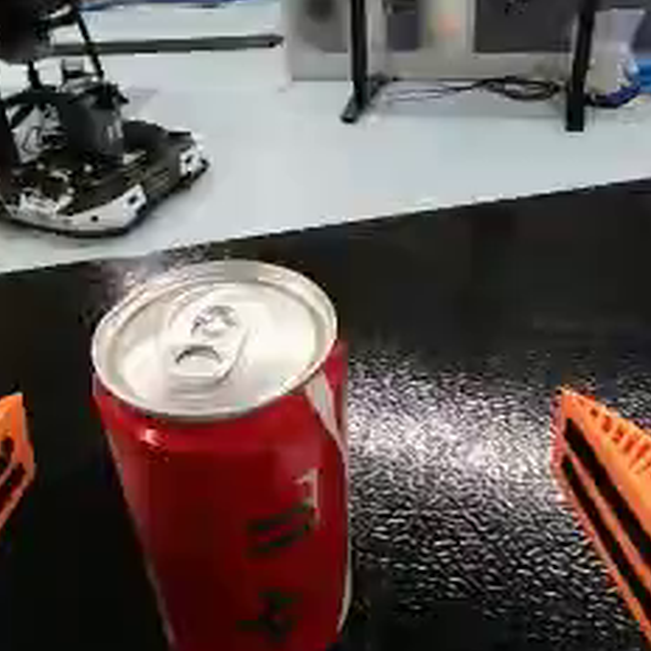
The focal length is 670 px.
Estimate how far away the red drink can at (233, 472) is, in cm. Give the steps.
Actual span ≈ 5.3 cm
Endpoints: (118, 478), (345, 468)
Span in pixels = √((345 − 118)² + (478 − 468)²) = 227 px
Depth = focal length × actual span ÷ span in pixels = 670 × 5.3 ÷ 227 = 15.6 cm
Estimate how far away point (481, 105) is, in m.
2.845
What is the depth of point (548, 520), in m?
0.223
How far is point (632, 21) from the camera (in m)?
2.672
